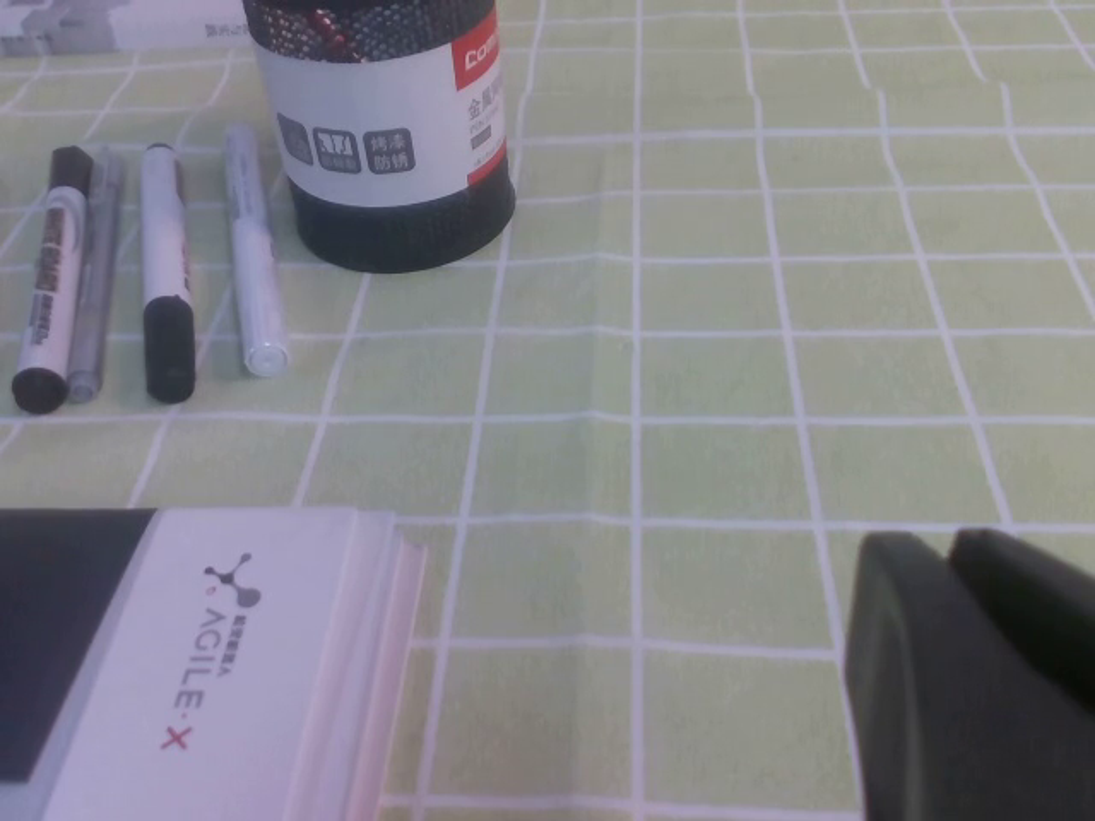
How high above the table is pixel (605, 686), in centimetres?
0.0 cm
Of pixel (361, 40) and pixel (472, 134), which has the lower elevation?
pixel (472, 134)
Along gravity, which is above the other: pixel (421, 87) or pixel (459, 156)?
pixel (421, 87)
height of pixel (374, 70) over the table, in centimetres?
7.4 cm
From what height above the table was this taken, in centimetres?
21.5 cm
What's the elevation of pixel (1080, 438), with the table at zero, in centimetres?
0.0 cm
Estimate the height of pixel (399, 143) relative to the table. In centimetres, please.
4.8 cm
